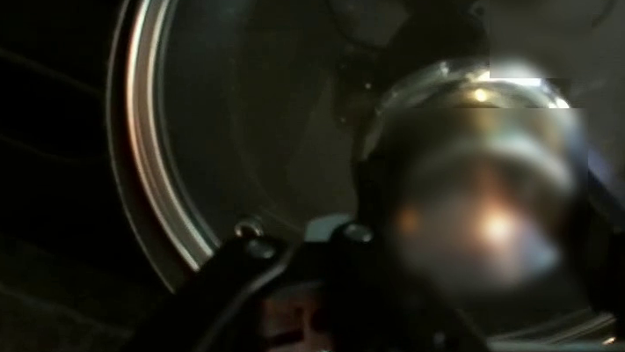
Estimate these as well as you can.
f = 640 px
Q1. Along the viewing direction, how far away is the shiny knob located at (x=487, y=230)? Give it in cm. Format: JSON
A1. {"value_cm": 14.6}

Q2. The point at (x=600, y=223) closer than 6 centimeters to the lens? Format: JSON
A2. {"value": false}

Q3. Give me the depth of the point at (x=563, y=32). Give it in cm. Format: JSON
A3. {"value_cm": 17.3}

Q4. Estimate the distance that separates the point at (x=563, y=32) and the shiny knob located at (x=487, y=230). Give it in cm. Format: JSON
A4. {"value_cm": 6.6}

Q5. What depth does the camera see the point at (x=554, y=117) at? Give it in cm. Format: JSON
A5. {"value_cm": 15.6}

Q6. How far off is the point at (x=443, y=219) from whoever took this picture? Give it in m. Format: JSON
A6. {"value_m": 0.146}

